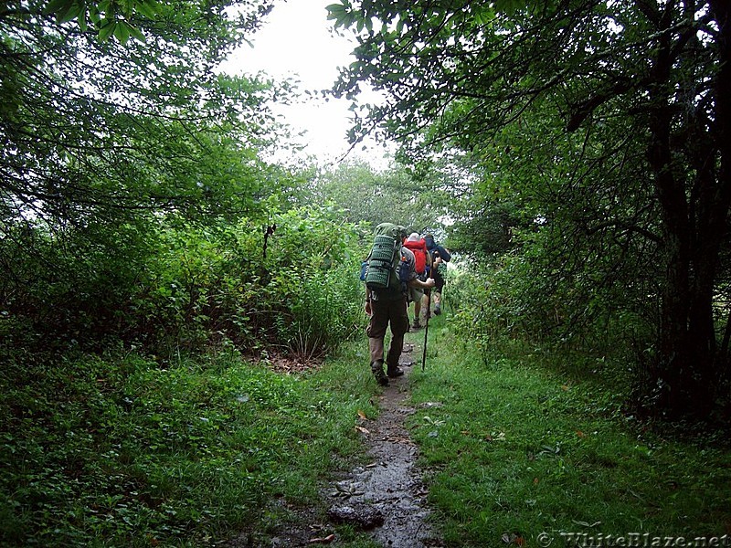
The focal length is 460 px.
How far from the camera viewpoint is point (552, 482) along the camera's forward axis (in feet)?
12.4

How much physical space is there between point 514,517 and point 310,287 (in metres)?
5.68

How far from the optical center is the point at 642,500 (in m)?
3.47

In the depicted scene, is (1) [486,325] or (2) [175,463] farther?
(1) [486,325]

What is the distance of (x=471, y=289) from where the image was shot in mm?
9984

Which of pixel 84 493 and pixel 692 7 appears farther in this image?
pixel 692 7

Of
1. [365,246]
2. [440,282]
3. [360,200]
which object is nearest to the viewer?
[440,282]

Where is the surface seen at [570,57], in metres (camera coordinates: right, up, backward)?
(1.60, 1.70, -3.56)

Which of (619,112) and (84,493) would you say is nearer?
(84,493)

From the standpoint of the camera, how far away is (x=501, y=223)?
35.9 feet

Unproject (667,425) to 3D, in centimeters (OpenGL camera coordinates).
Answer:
(314, -157, -474)

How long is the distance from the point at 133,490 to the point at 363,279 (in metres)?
4.43

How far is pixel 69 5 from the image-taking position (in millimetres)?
2146

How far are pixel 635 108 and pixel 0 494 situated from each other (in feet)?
18.9

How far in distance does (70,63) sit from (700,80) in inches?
231

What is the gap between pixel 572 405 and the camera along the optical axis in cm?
565

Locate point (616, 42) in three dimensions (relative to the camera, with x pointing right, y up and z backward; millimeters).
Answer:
(2298, 2122, -4176)

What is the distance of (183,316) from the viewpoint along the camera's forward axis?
6.78m

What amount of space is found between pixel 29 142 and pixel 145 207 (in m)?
1.04

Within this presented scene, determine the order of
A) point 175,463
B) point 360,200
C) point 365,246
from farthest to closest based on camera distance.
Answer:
1. point 360,200
2. point 365,246
3. point 175,463

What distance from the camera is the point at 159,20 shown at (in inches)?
171

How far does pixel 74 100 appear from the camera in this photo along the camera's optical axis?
4.23m

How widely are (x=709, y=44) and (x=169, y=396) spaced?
6.45m
